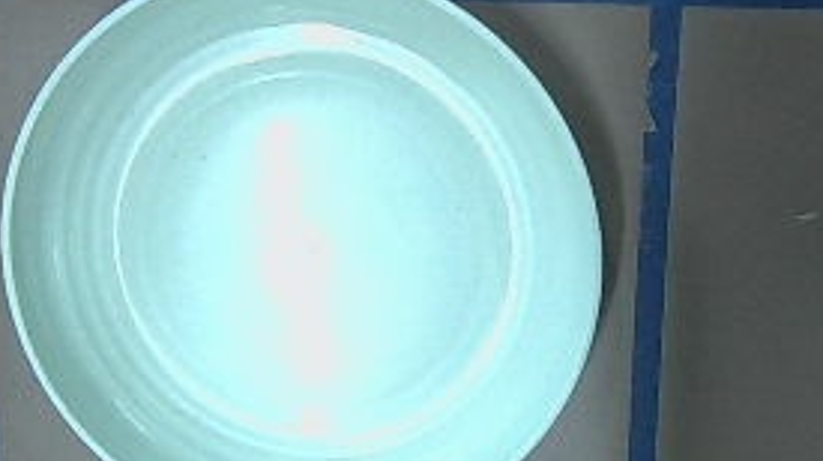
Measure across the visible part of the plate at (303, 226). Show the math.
True size ≈ 19.7 cm
Edge pixels: (4, 251), (600, 251)
Size in pixels = 600 - 4 = 596 px
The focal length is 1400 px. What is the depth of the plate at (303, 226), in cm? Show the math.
Distance = focal length * true size / size in pixels = 1400 * 19.7 / 596 = 46.3 cm
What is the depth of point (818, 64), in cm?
45.5
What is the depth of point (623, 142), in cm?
46.5
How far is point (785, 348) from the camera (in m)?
0.48
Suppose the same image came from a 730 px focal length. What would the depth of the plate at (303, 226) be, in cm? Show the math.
Distance = focal length * true size / size in pixels = 730 * 19.7 / 596 = 24.1 cm
